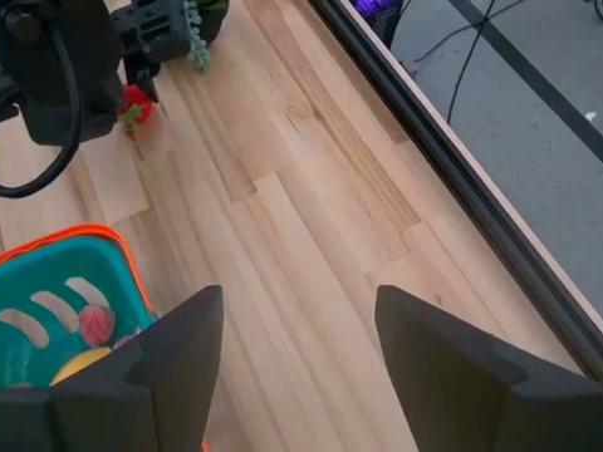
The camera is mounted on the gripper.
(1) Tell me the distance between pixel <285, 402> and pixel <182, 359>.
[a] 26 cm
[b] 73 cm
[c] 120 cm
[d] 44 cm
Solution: [a] 26 cm
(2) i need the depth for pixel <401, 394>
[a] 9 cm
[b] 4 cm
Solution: [a] 9 cm
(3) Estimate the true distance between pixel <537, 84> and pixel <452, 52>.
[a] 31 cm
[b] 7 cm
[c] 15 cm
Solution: [a] 31 cm
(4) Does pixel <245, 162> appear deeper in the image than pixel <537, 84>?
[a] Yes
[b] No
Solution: [b] No
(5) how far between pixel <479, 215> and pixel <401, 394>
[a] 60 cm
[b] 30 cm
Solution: [b] 30 cm
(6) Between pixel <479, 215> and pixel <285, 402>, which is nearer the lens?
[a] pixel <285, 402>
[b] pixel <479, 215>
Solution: [a] pixel <285, 402>
